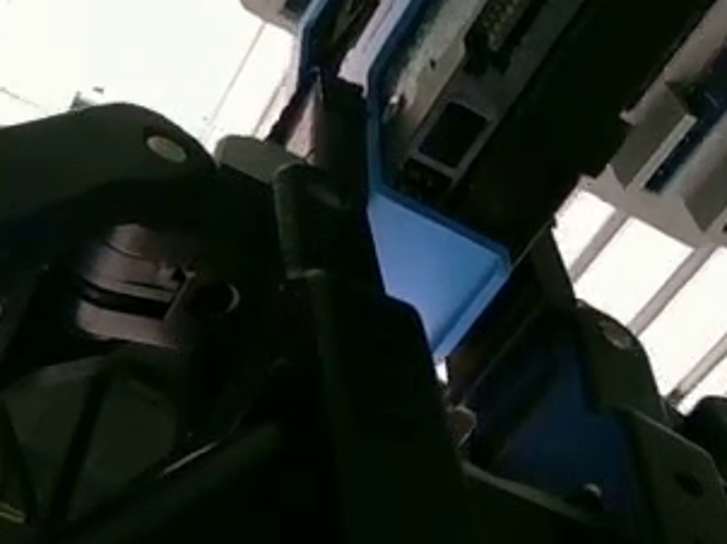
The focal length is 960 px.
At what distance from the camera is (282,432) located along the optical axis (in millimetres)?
86

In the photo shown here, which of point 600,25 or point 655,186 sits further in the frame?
point 655,186

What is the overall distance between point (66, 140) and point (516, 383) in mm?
67

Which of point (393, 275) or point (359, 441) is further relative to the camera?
point (393, 275)

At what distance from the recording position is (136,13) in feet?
1.078

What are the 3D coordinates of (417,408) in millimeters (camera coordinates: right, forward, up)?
(5, 84, -12)

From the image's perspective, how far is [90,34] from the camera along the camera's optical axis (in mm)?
332

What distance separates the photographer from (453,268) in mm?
121

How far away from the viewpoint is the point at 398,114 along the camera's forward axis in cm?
12.9

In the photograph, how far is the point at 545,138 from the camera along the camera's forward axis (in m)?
0.114

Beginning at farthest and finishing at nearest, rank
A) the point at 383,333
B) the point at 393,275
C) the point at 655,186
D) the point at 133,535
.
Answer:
the point at 655,186 > the point at 393,275 > the point at 383,333 > the point at 133,535

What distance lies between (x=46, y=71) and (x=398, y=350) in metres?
0.287

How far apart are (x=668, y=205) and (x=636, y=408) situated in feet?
0.873

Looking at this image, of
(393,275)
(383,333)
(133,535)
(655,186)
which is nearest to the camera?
(133,535)

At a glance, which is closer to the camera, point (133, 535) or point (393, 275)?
point (133, 535)

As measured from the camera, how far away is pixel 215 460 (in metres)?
0.080

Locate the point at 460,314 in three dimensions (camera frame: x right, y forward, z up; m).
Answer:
(0.013, 0.124, -0.005)

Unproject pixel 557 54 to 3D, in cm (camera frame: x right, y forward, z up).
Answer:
(2.2, 10.8, 2.5)

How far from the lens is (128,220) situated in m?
0.099

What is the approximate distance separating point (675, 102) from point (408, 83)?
220 millimetres

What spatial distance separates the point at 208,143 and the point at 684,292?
0.202m

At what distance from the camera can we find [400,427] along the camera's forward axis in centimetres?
8.0

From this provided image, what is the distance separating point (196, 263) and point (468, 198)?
0.035m
